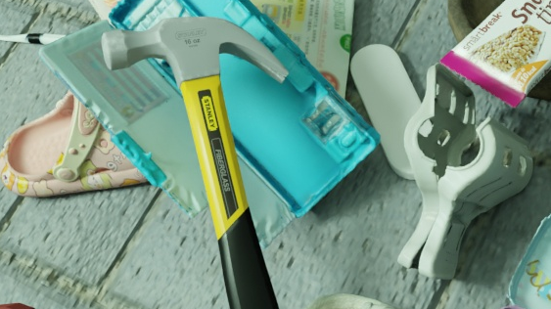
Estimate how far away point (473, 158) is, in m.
0.581
